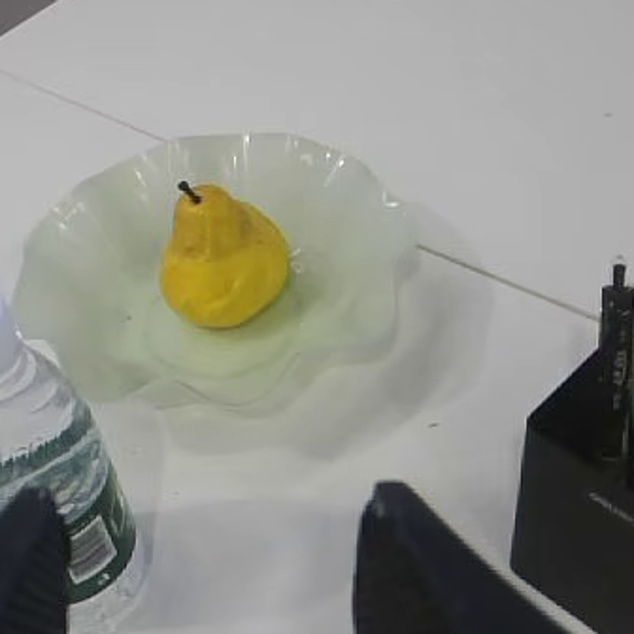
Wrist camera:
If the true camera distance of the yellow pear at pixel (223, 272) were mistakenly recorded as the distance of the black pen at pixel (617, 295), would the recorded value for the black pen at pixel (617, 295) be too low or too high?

too high

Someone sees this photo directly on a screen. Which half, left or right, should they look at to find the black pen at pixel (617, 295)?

right

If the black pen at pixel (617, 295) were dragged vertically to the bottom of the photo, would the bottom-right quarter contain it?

yes

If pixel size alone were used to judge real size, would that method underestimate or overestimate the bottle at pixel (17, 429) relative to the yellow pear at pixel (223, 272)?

overestimate

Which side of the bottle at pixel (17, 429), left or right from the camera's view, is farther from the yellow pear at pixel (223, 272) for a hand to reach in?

left

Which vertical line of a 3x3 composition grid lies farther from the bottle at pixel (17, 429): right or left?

right

